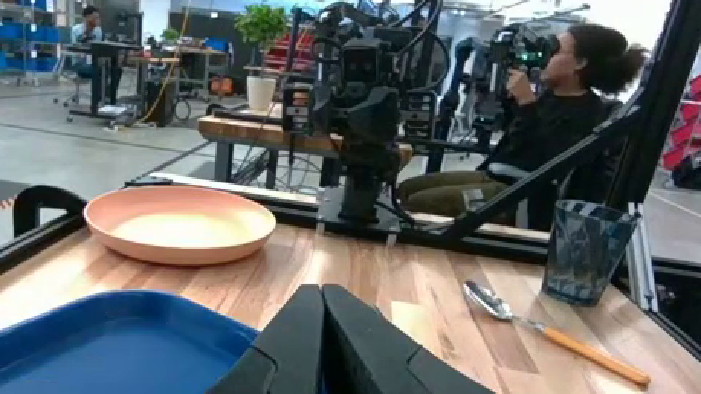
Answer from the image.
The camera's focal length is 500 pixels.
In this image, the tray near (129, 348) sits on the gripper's left.
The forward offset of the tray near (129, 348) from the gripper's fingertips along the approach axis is 0.26m.
